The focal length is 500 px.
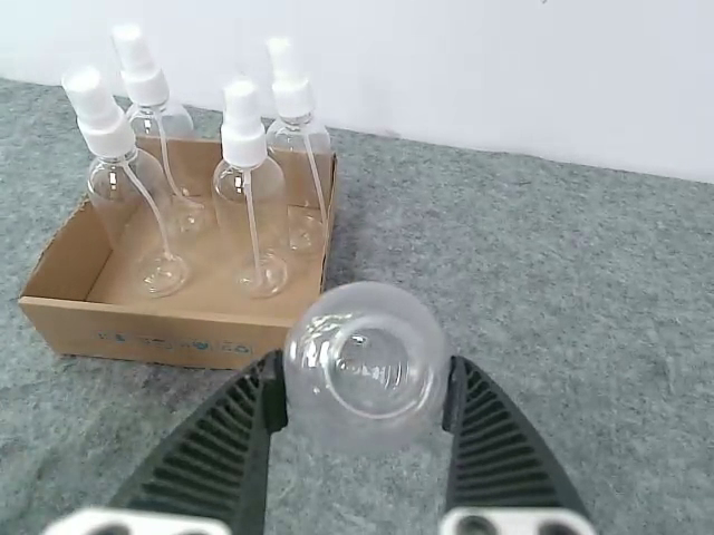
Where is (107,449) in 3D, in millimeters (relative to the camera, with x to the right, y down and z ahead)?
(-137, 96, 266)

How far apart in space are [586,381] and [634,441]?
4.1 cm

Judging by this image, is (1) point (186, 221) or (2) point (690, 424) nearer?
(2) point (690, 424)

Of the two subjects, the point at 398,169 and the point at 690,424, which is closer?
the point at 690,424

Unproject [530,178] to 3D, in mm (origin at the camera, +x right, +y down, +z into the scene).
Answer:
(141, -78, 437)

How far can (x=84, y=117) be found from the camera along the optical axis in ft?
0.77

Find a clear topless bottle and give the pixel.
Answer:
(363, 354)

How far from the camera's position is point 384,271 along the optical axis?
0.36 metres

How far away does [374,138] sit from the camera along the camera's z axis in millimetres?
467

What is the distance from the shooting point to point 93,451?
0.26 m

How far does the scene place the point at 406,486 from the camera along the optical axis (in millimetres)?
265

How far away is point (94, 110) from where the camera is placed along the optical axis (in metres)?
0.23

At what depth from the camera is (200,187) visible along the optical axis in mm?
384

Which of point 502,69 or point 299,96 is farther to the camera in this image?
point 502,69

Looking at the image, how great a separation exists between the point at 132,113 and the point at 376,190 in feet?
0.63

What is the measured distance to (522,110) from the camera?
437 mm

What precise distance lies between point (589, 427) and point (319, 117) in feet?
1.13

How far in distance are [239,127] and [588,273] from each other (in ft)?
0.86
